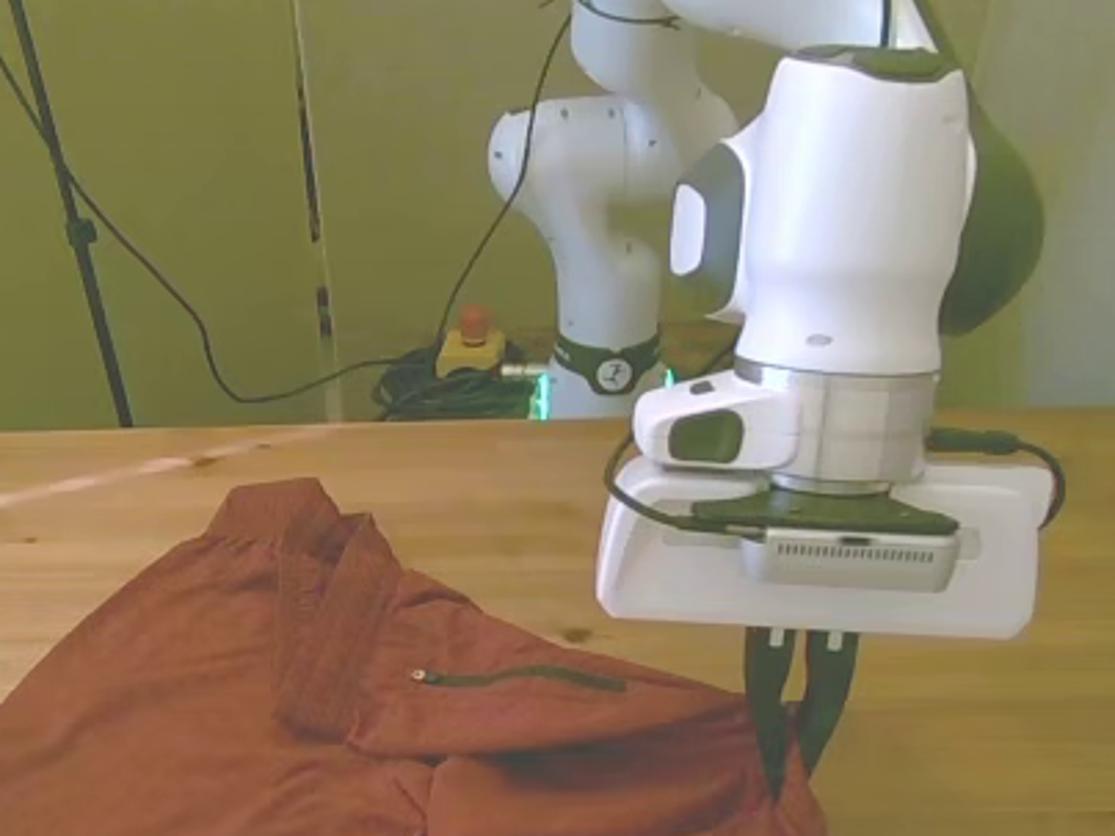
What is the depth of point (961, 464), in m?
0.49
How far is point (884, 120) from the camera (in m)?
0.42
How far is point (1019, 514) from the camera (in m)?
0.48
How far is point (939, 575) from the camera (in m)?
0.49
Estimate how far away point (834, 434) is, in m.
0.45
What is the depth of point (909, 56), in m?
0.43
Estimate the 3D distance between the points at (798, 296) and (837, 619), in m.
0.15
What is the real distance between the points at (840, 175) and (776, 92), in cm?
5.6
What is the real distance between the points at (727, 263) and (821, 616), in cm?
16.8
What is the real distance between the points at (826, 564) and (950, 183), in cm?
17.0
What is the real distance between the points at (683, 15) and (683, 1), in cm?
1.4
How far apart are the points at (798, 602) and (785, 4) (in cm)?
35.0
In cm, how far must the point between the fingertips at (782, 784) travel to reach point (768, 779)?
1.7
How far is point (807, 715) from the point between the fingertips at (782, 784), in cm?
4.7
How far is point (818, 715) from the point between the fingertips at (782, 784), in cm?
4.8
